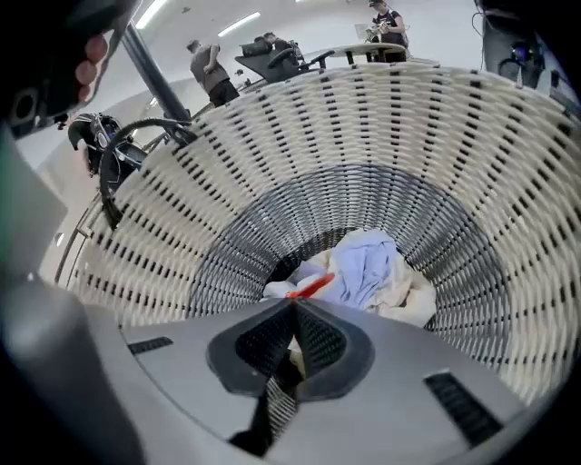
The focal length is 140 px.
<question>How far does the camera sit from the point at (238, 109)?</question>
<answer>13.0 cm</answer>
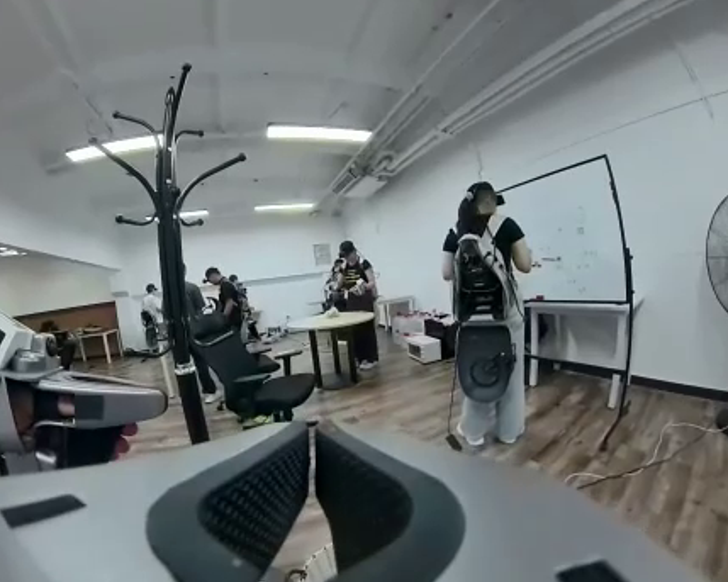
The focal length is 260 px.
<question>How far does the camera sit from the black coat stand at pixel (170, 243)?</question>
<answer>49.4 cm</answer>
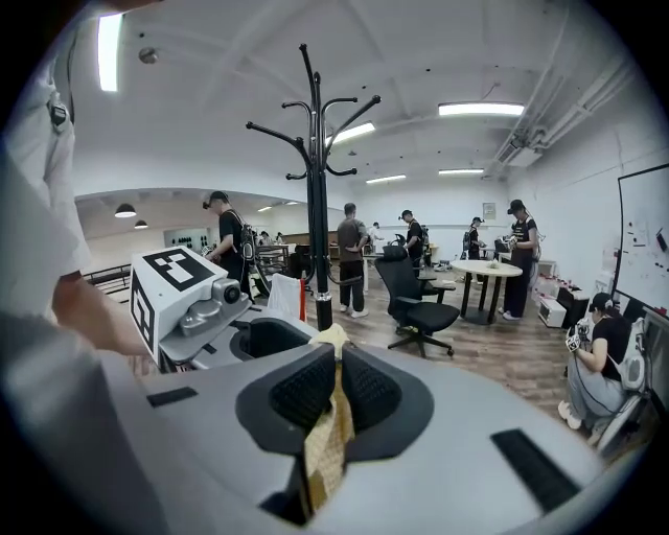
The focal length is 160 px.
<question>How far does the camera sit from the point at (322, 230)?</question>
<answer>43.0 cm</answer>
